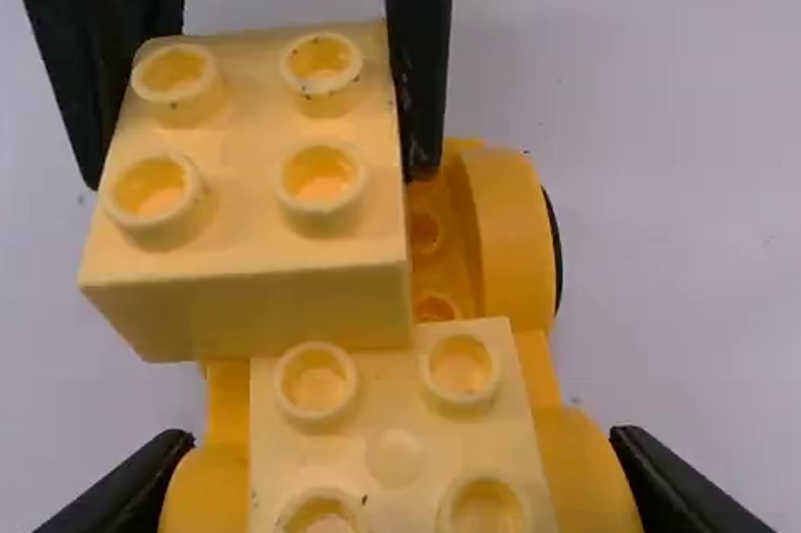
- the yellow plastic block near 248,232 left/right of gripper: Left
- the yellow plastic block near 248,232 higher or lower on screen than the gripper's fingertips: Higher
